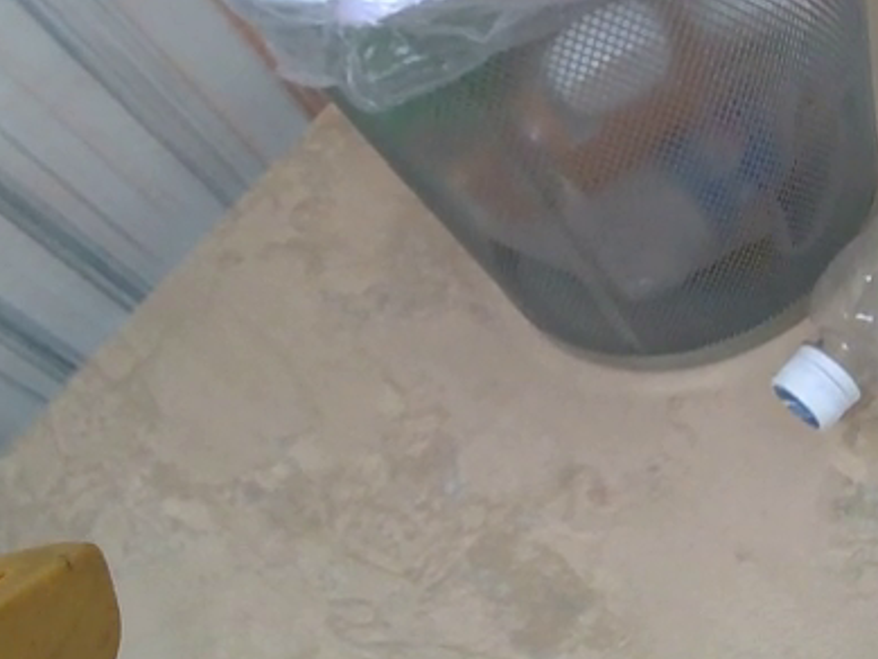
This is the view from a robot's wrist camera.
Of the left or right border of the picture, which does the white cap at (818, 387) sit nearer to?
right
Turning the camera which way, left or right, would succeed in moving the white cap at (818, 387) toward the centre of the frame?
right
